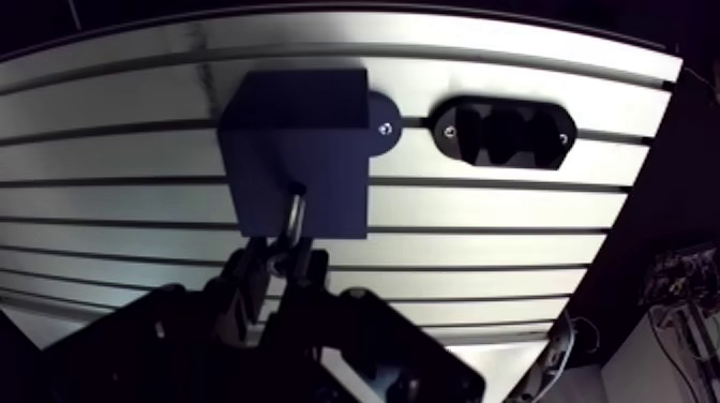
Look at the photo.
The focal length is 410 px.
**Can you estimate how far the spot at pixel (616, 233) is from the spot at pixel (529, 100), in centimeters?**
181.0 cm

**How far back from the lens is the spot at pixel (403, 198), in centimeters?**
30.9 cm

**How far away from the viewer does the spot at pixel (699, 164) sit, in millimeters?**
1373 mm

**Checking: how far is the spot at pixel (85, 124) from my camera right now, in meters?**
0.261 m

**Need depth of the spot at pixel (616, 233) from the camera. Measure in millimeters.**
1659 mm

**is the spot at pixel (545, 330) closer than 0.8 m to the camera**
yes

